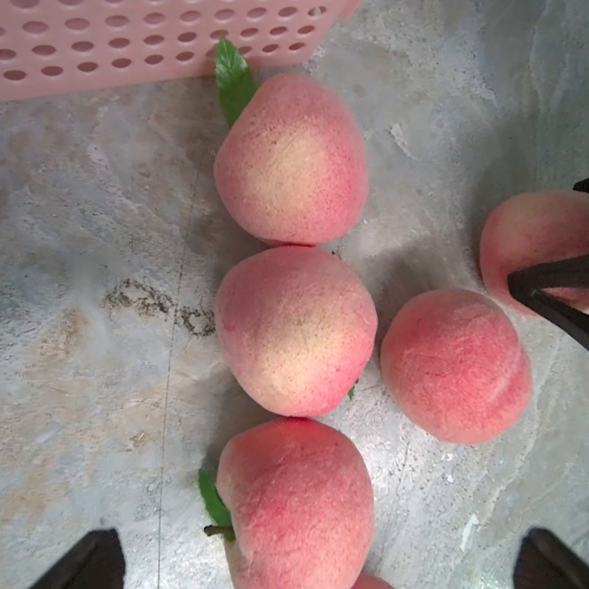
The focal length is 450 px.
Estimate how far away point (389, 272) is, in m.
0.277
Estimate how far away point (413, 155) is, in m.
0.285
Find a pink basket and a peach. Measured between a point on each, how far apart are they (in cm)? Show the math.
Pink basket: at (54, 10), depth ≈ 16.0 cm
Peach: at (293, 151), depth ≈ 18.8 cm
Offset across the image ≈ 9.3 cm
Depth offset = 18.8 − 16.0 = 2.8 cm
Total distance = √(offset across the image² + depth offset²) = √(9.3² + 2.8²) = 9.7 cm
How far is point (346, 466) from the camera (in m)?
0.199
